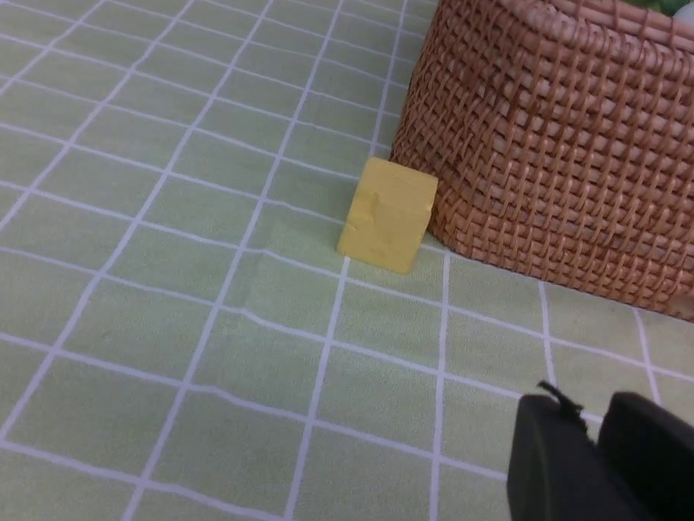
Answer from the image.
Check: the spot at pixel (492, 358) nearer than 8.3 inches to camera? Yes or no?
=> no
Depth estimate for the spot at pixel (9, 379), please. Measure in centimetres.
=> 22.4 centimetres
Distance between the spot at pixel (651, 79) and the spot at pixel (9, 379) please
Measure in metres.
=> 0.258 metres
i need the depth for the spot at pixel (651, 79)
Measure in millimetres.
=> 267 millimetres
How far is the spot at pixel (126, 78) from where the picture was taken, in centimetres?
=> 37.6 centimetres
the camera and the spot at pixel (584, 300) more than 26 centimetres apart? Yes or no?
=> yes
